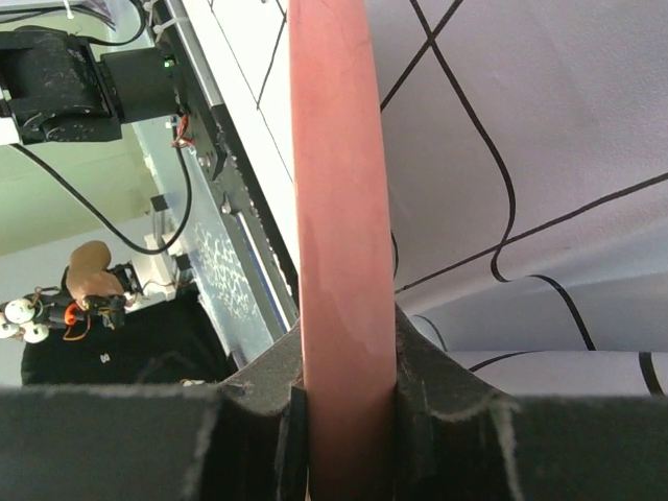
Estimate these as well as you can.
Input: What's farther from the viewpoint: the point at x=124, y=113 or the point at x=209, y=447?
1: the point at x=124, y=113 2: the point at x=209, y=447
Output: 1
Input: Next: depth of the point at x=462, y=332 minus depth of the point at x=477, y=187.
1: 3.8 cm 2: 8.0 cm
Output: 1
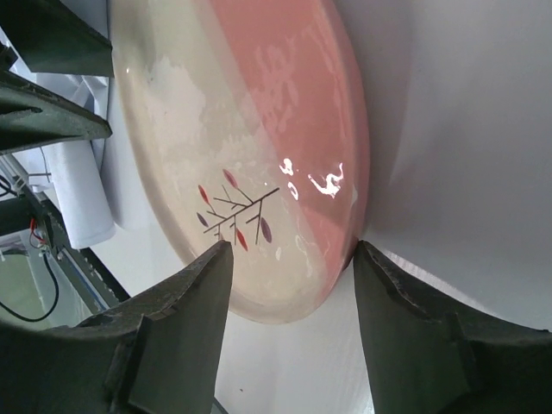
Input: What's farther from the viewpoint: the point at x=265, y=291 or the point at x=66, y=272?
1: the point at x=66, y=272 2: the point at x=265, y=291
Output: 1
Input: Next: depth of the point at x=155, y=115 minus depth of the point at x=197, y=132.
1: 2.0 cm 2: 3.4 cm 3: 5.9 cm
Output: 2
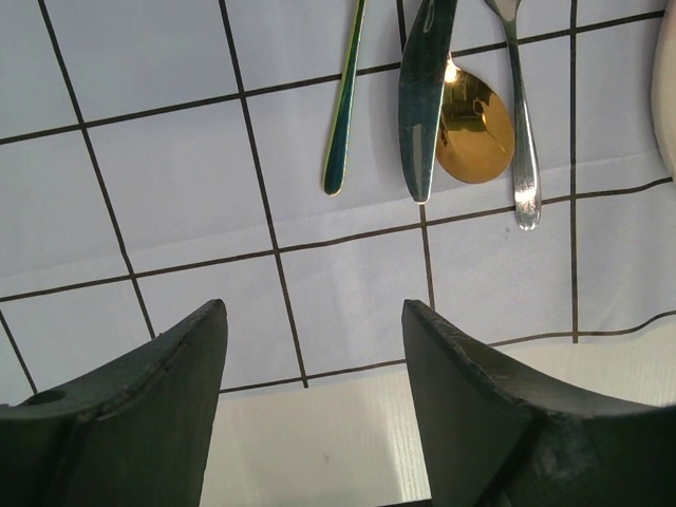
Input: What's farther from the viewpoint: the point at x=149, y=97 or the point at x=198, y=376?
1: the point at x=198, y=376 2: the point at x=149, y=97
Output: 2
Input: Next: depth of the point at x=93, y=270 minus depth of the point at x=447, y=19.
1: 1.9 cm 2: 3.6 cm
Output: 2
